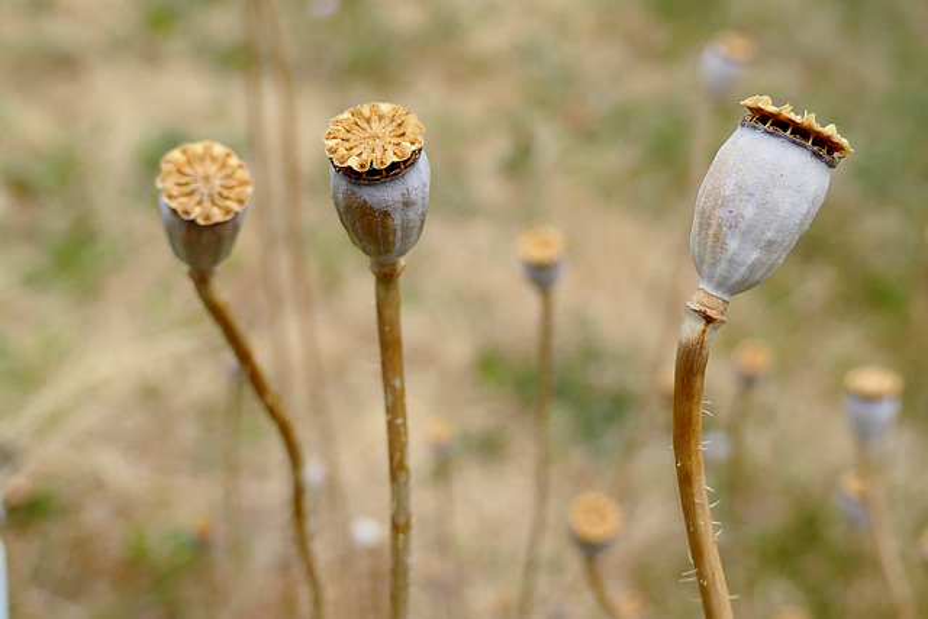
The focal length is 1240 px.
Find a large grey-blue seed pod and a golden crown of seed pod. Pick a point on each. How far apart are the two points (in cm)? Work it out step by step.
Large grey-blue seed pod: at (760, 194), depth ≈ 16.5 cm
Golden crown of seed pod: at (798, 126), depth ≈ 16.7 cm
Offset in the image plane ≈ 1.1 cm
Depth offset = 16.7 − 16.5 = 0.2 cm
Straight-line distance = √(offset in the image plane² + depth offset²) = √(1.1² + 0.2²) = 1.1 cm
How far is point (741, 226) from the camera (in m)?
0.17
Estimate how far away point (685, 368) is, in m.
0.16
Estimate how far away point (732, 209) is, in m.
0.17
